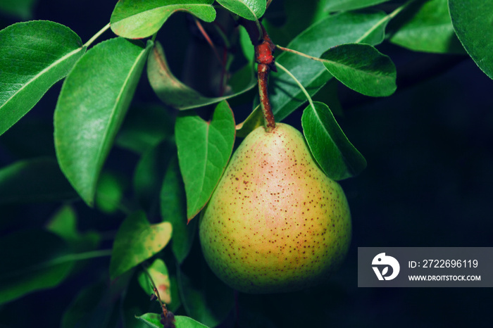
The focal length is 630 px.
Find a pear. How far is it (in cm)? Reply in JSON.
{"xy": [275, 216], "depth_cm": 30.0}
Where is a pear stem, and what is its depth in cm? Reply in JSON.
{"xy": [262, 67], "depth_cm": 30.1}
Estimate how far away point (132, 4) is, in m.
0.282
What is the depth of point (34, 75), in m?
0.292
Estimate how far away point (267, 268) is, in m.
0.303
